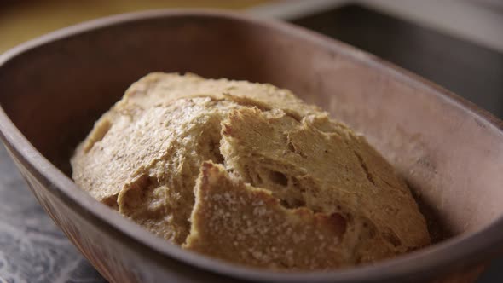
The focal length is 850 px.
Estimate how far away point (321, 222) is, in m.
0.451
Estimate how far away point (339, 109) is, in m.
0.614
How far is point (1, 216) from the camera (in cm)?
60.1
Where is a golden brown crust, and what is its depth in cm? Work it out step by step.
Pixel: (250, 173)
Edges: (89, 135), (424, 224)
Size in pixels = √((424 − 89)² + (224 − 135)²) = 347 px
Real size ≈ 20.0 cm
Depth = focal length × real size ÷ size in pixels = 850 × 20.0 ÷ 347 = 49.0 cm
